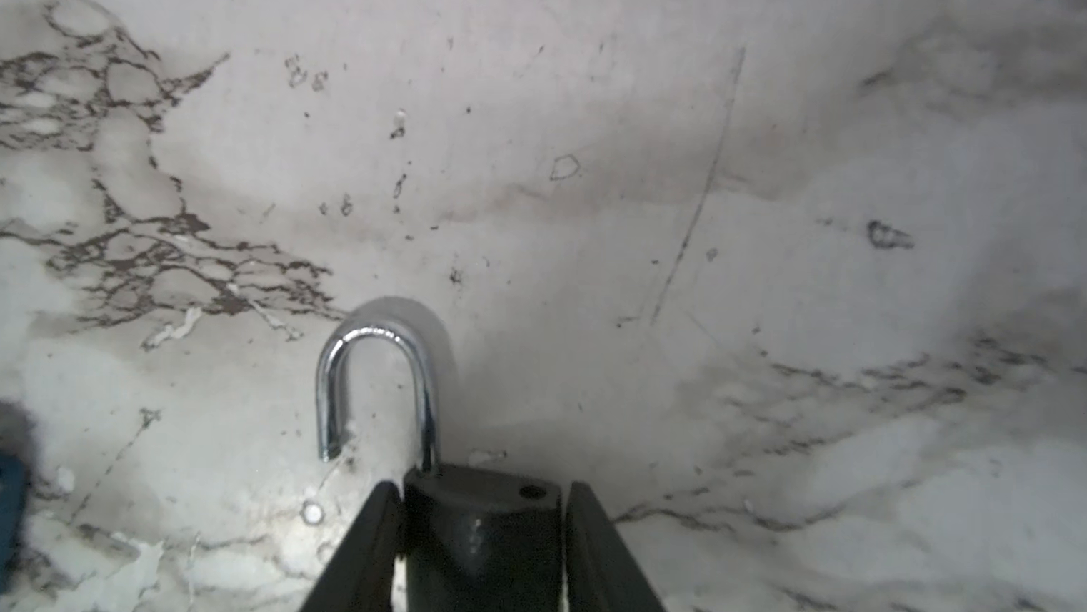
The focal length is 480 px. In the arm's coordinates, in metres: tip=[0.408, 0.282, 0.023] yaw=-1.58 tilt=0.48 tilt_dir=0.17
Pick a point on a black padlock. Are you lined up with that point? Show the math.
Black padlock: pixel (482, 576)
Spot straight below the gripper: (485, 512)
Offset right in the picture ~ 0.000 m
Offset up in the picture ~ -0.006 m
Picture right, in the arm's axes = (cos(yaw), sin(yaw)) = (cos(-1.58), sin(-1.58)) = (-0.009, -1.000)
Picture up, in the arm's axes = (-sin(yaw), cos(yaw)) = (1.000, -0.009)
Move = offset right * picture right + offset up * picture up = 0.000 * (-0.009, -1.000) + (-0.006) * (1.000, -0.009) = (-0.006, 0.000) m
Target = tip + move = (0.408, 0.282) + (-0.006, 0.000) = (0.402, 0.282) m
Length of the move = sqrt((-0.006)**2 + 0.000**2) = 0.006 m
Lined up (within 0.02 m)? 0.006 < 0.02, so yes
